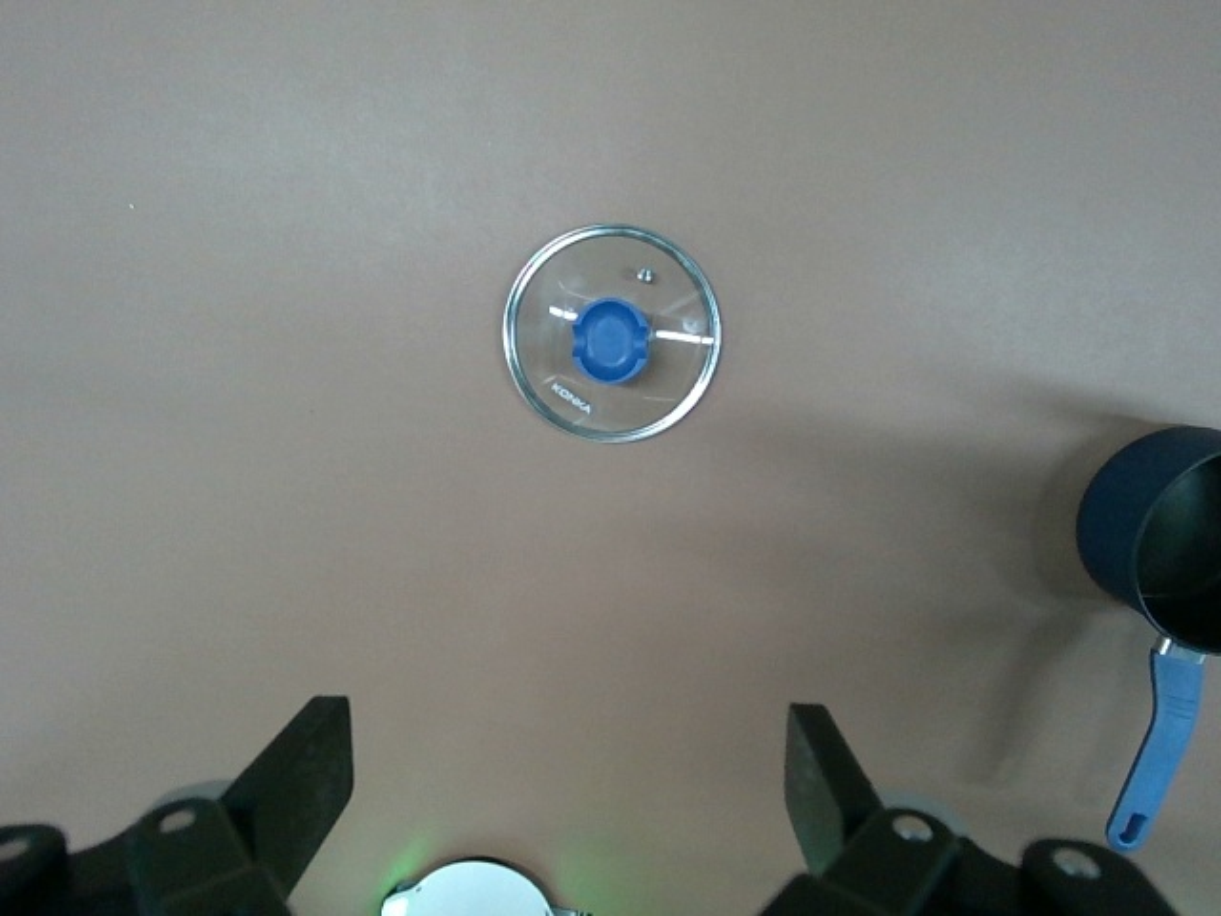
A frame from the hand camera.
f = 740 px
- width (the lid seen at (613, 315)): 6.7 inches
